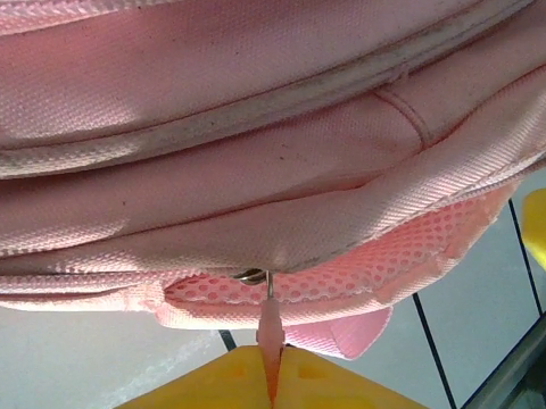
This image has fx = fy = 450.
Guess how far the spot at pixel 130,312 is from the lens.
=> 6.1 in
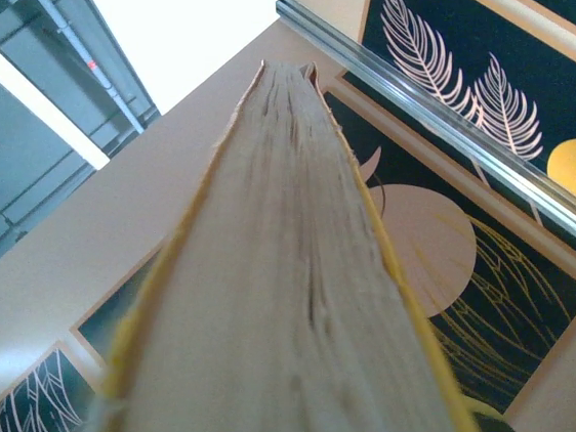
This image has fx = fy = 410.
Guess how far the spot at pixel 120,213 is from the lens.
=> 30.3 in
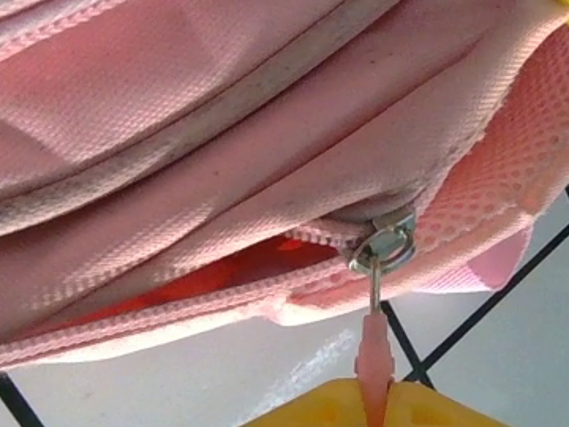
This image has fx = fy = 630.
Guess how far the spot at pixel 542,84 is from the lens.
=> 5.1 in
